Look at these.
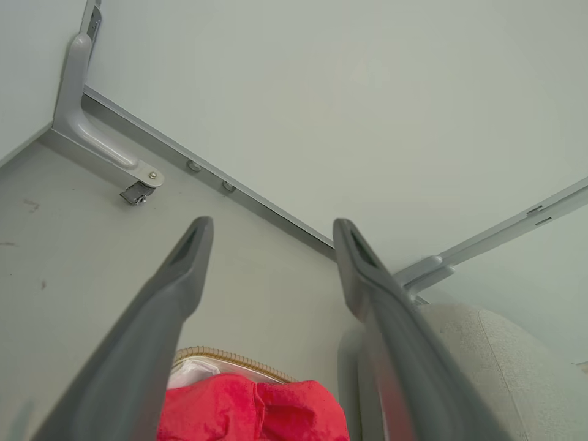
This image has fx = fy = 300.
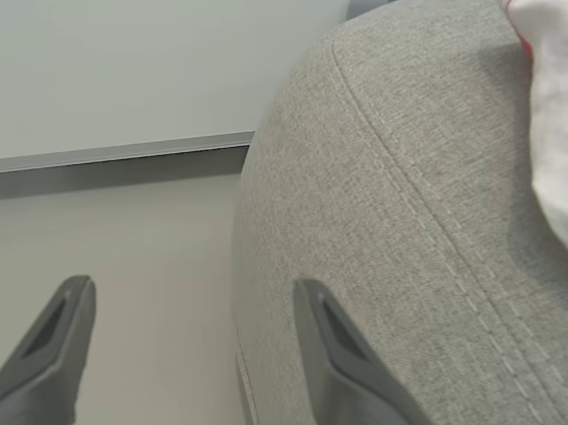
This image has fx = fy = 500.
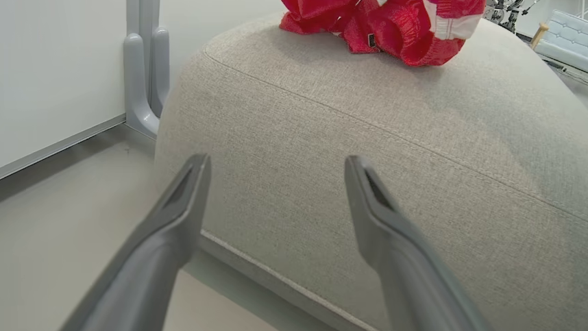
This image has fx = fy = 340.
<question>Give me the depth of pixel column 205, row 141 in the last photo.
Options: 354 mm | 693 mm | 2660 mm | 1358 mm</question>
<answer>354 mm</answer>
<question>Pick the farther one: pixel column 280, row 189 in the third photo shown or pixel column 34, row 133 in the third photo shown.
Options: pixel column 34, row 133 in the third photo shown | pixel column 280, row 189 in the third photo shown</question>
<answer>pixel column 34, row 133 in the third photo shown</answer>
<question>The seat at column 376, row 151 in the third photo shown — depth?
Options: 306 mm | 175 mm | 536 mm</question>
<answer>306 mm</answer>
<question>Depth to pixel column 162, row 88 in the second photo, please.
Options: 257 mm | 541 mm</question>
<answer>541 mm</answer>
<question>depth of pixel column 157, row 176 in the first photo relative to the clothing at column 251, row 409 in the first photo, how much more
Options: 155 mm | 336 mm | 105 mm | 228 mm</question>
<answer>155 mm</answer>
